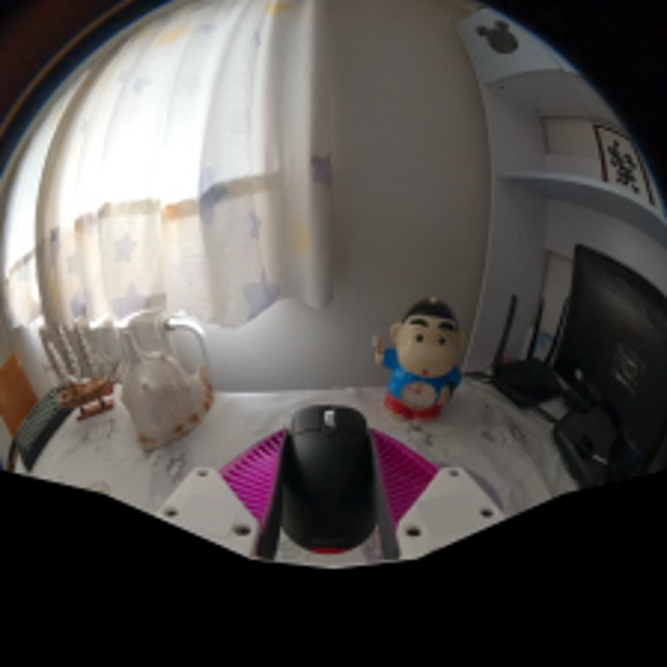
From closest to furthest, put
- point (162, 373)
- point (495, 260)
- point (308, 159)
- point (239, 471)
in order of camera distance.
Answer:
point (239, 471) < point (162, 373) < point (308, 159) < point (495, 260)

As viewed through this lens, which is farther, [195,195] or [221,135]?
[195,195]

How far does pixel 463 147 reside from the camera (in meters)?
0.520

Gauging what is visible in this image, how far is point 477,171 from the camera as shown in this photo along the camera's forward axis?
55.1cm

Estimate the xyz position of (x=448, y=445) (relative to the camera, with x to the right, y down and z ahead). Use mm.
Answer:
(205, 201, 403)

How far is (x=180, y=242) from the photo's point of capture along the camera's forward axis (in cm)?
50.8

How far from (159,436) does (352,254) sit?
1.998 feet

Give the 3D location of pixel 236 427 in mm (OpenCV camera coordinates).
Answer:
(-181, 177, 440)

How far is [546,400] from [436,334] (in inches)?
16.73

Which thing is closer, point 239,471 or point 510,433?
point 239,471

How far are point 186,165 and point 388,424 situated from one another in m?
0.724

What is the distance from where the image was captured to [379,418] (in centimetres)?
47.3

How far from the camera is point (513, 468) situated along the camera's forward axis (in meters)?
0.327

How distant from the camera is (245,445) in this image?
0.404 metres

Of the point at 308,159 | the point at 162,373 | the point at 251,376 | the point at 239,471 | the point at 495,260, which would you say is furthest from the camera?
the point at 251,376

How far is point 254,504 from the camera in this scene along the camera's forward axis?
7.6cm

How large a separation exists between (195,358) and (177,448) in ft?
1.337

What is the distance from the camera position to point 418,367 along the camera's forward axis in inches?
15.53

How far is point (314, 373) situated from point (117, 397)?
592 millimetres

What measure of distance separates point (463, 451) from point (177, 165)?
86.4 cm

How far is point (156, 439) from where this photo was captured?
0.355m

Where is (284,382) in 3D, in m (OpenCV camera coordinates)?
(-0.160, 0.162, 0.826)

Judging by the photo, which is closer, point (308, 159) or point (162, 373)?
point (162, 373)
